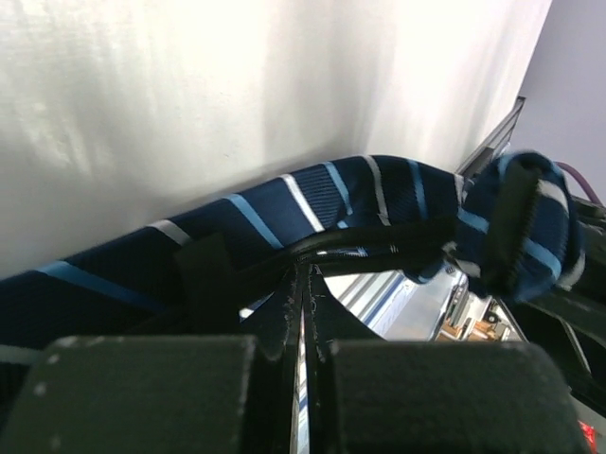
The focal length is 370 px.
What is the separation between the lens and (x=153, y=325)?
9.2 centimetres

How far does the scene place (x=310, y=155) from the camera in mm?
136

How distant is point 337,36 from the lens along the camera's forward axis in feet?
0.402

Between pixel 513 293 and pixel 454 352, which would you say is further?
pixel 513 293

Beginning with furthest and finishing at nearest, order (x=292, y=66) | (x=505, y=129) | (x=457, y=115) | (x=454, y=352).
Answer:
(x=505, y=129)
(x=457, y=115)
(x=292, y=66)
(x=454, y=352)

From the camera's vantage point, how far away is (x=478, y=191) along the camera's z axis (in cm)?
9.7

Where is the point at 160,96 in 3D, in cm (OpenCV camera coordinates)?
(-3.1, -2.7, 7.9)

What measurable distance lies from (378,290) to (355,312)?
0.121ft

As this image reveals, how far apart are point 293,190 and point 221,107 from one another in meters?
0.040

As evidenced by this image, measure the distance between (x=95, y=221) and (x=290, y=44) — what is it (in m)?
0.070

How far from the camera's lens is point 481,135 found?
1.355ft

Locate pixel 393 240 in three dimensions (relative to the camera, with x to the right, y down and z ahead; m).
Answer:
(0.037, 0.007, 0.152)

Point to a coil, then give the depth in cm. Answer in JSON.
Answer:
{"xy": [547, 248], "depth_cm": 8.3}

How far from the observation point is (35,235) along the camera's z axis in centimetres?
6.8

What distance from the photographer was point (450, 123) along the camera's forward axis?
11.17 inches

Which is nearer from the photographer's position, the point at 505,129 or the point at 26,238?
the point at 26,238

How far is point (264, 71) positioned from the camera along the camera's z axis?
101mm

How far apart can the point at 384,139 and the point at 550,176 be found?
108 mm
